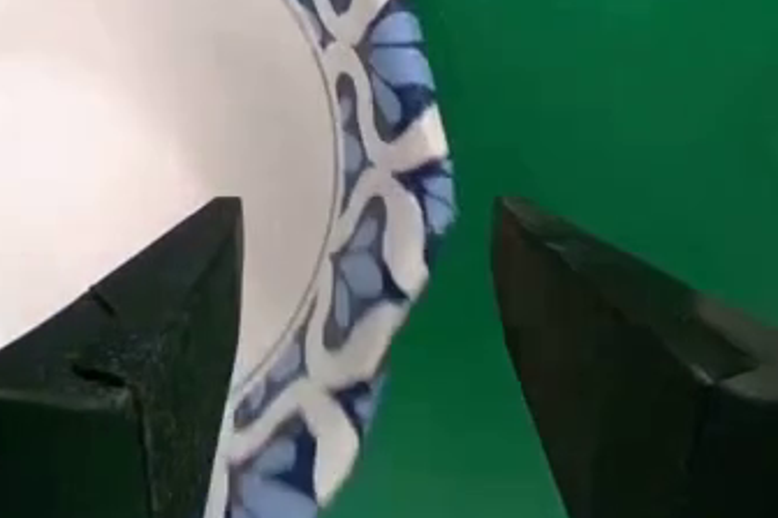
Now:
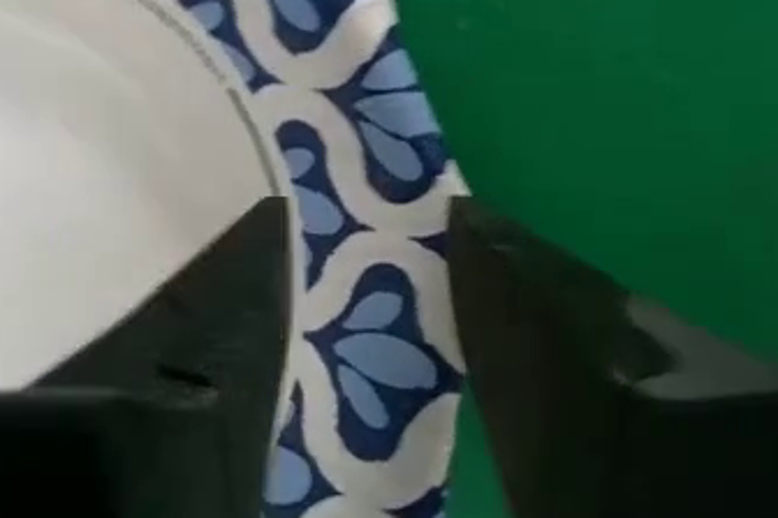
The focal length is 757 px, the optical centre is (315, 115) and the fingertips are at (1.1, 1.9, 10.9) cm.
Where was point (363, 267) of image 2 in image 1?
[366, 198]
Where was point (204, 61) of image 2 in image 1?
[298, 24]
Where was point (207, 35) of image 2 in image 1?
[297, 2]
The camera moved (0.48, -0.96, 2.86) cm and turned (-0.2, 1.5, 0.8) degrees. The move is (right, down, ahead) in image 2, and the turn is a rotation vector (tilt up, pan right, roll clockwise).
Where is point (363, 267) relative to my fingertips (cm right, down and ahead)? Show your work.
In image 1: (366, 198)
Lens distortion: small
Without the rotation = (366, 198) rotated by (0.2, -1.5, -0.8) degrees = (347, 195)
Parallax in y = 195 - 267 = -72 px
Pixels from centre = 195 - 115 = 80 px
Depth = (focal length * move down - pixels from centre * move ahead) / parallax = (757 * (-0.96) - 80 * 2.86) / (-72) = (-726.72 - 228.8) / (-72) = -955.52 / (-72) = 13.3 cm
Right of the camera = (x - centre x) * depth / focal length = (363 - 315) * 13.3 / 757 = 0.8 cm
Down from the camera = (y - centre y) * depth / focal length = (267 - 115) * 13.3 / 757 = 2.7 cm
From the fingertips = (right, down, depth) - fingertips = (0.8, 2.7, 13.3) - (1.1, 1.9, 10.9) = (-0.3, 0.8, 2.4) cm
Is that point where the fingertips would close? no
